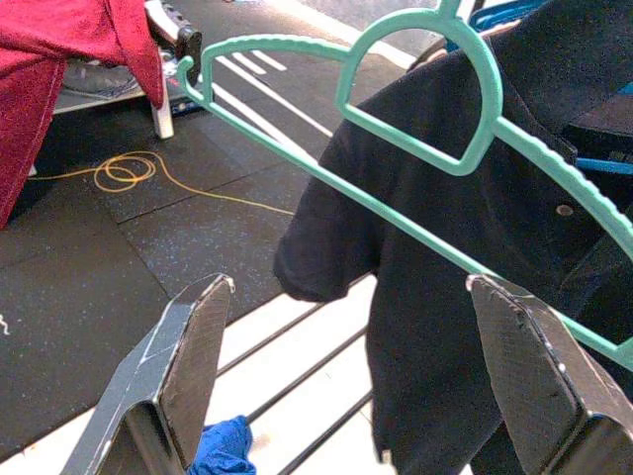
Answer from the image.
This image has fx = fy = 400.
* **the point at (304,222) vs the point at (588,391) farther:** the point at (304,222)
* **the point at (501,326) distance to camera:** 0.09 m
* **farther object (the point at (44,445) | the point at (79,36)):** the point at (79,36)
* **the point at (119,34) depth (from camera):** 1.02 m
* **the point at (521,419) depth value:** 0.08 m
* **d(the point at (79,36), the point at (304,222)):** 0.96 m
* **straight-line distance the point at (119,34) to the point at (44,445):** 0.95 m
